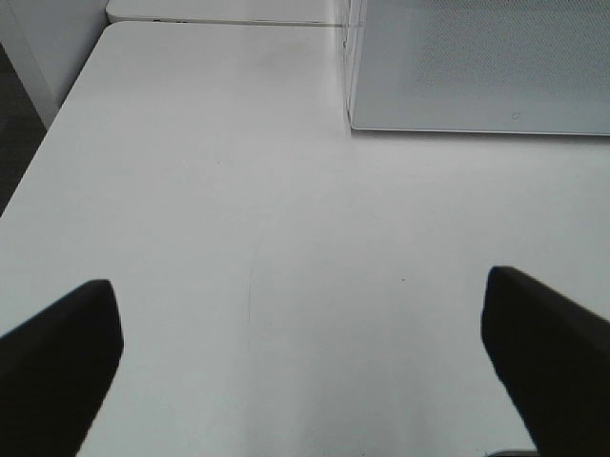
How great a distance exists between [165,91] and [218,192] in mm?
186

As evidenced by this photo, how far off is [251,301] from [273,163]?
0.165 metres

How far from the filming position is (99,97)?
565 mm

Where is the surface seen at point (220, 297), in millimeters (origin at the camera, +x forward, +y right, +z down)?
(389, -68, 74)

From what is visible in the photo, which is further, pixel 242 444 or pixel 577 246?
pixel 577 246

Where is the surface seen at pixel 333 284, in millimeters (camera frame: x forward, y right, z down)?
(400, 25, 65)

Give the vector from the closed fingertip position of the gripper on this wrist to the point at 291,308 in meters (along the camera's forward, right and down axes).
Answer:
(0.262, -0.010, 0.051)

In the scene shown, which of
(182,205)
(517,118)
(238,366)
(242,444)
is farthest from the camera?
(517,118)

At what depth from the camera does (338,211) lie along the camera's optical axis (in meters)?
0.453

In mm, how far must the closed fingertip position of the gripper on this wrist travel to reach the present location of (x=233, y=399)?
243

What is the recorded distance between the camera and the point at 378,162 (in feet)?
1.636

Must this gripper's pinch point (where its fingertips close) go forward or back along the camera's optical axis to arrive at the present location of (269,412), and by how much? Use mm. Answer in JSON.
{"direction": "forward", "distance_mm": 209}

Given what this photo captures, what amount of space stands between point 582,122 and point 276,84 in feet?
1.136

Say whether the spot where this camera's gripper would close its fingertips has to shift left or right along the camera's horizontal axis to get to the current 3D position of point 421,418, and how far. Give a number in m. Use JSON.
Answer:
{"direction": "right", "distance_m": 0.082}

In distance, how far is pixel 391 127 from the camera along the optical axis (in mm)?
512

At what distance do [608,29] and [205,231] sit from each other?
40.6cm

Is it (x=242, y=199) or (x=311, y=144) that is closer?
(x=242, y=199)

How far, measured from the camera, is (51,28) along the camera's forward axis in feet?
1.797

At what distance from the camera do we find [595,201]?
1.528 ft

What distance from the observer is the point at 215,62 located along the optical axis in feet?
2.026

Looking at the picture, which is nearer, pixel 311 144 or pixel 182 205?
pixel 182 205

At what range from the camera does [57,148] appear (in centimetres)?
50.5

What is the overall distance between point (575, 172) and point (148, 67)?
516 mm

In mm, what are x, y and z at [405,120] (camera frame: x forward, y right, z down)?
(505, 110, -94)

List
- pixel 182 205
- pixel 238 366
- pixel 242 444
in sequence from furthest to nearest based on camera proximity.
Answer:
pixel 182 205 → pixel 238 366 → pixel 242 444

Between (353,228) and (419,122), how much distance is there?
15.2 cm

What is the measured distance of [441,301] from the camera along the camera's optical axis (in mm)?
390
